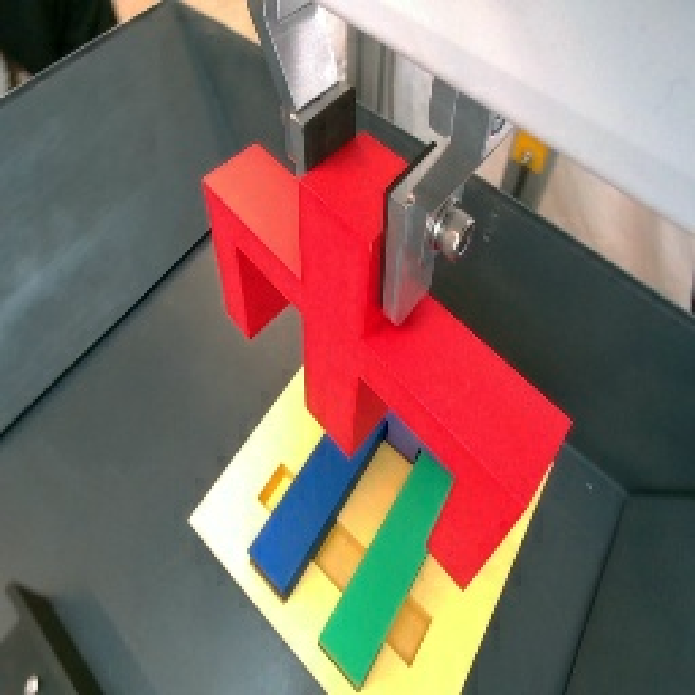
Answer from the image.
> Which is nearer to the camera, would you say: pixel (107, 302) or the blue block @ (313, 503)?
Of pixel (107, 302) and the blue block @ (313, 503), nearest the camera position is the blue block @ (313, 503).
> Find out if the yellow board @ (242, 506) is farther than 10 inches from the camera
Yes
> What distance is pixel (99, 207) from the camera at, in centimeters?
The distance between the lens and pixel (99, 207) is 49.6 centimeters.
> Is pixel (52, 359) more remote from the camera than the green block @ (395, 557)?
Yes
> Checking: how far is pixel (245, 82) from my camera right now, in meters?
The depth of pixel (245, 82) is 0.528 meters.
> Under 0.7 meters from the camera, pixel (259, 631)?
Yes
